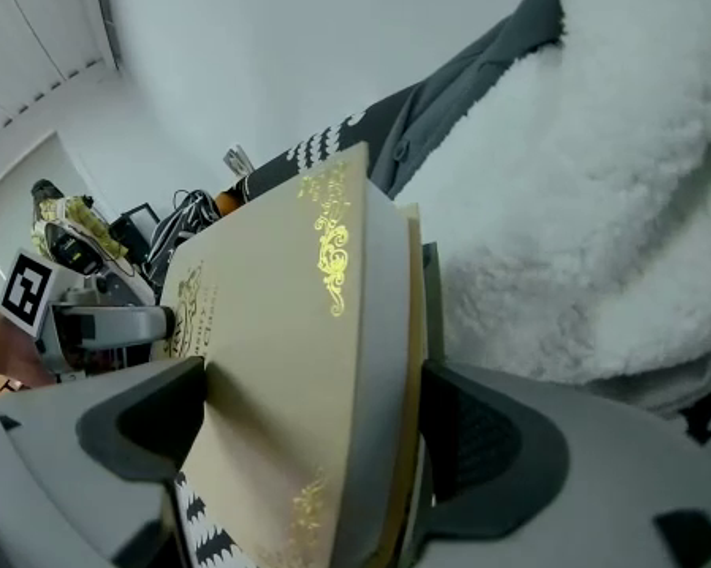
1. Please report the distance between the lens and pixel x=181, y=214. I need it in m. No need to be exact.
0.9 metres
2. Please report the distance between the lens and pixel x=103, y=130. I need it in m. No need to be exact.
1.4 metres
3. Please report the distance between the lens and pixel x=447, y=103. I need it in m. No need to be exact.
0.2 metres
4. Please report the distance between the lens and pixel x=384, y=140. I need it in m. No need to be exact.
0.3 metres
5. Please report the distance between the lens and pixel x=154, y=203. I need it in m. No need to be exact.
2.0 metres
